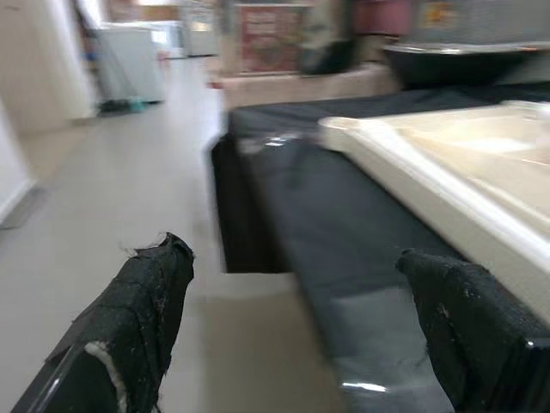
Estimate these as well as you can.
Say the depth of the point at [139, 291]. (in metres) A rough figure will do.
approximately 0.07 m

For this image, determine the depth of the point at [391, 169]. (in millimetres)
approximately 395 mm

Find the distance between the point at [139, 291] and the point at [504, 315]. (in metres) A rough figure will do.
approximately 0.07 m

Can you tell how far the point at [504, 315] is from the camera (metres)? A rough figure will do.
approximately 0.07 m

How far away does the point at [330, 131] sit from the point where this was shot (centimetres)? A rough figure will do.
approximately 50 cm

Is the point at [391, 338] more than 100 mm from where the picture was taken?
yes

